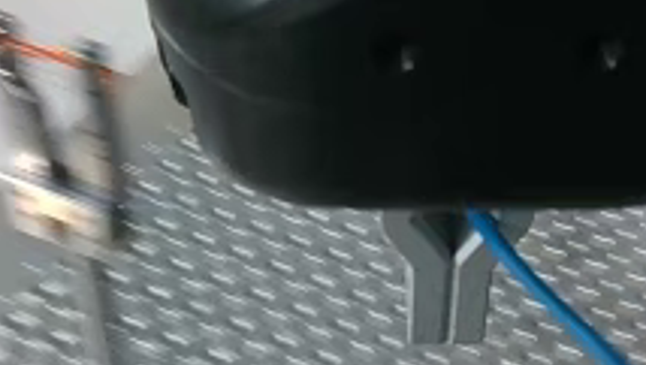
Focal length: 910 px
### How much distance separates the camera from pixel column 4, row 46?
242 millimetres

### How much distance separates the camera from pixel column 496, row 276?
424 millimetres

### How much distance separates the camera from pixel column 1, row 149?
1570 millimetres

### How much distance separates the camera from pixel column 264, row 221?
445 millimetres

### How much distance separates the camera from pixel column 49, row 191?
260 millimetres

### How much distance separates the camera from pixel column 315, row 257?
427 millimetres

